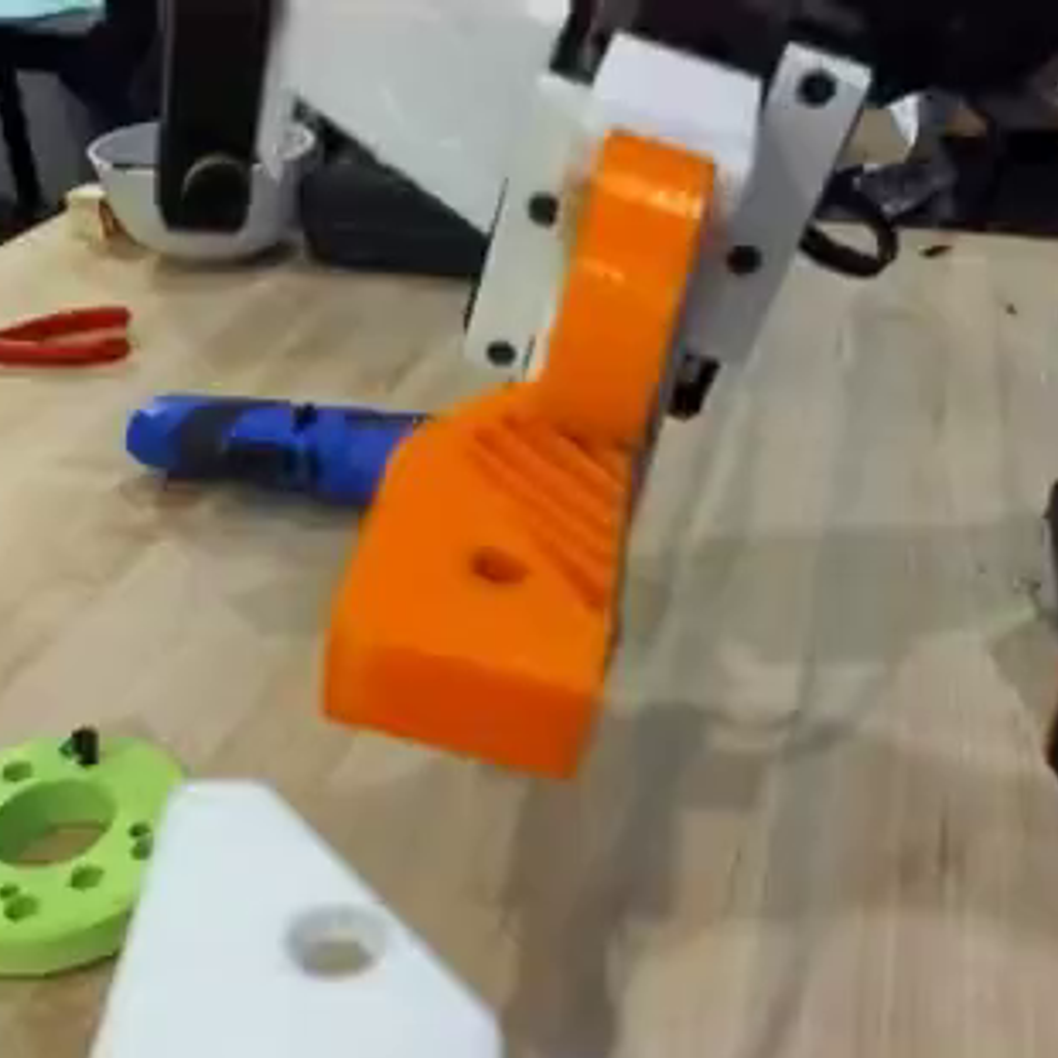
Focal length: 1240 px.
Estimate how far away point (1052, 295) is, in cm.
78.5
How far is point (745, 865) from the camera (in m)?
0.388
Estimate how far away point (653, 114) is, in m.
0.217
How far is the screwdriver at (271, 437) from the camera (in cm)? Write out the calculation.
True span ≈ 4.2 cm
Opposite edges: (265, 490), (276, 399)
Apparent span = √((276 - 265)² + (490 - 399)²) = 92 px
Distance from the camera = focal length × true span / apparent span = 1240 × 4.2 / 92 = 56.6 cm
